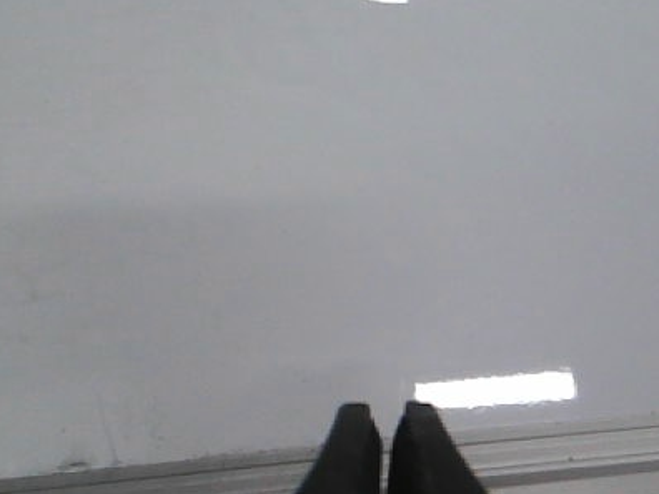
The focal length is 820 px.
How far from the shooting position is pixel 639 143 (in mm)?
179

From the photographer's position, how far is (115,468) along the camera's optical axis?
0.177 m

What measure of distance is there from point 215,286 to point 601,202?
0.286 ft

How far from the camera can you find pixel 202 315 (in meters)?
0.182

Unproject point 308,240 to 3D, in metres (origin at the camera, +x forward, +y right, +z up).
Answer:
(0.182, -0.005, 0.001)

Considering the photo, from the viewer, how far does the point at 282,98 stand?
7.30 inches

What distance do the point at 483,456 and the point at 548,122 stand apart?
7.5 centimetres

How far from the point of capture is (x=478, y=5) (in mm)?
186

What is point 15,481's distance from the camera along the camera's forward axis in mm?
178

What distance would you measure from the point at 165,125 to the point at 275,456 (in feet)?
0.253

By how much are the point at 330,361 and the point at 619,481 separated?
65 millimetres

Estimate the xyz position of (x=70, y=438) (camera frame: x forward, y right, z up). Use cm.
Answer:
(18.3, -5.5, -4.1)

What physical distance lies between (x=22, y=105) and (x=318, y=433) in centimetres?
9.9

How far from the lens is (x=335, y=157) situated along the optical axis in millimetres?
183

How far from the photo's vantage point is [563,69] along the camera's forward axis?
183 mm

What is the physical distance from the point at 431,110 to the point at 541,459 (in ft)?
0.261

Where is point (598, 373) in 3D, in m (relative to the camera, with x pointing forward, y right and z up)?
(0.174, 0.058, -0.027)

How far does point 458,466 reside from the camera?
9.3cm
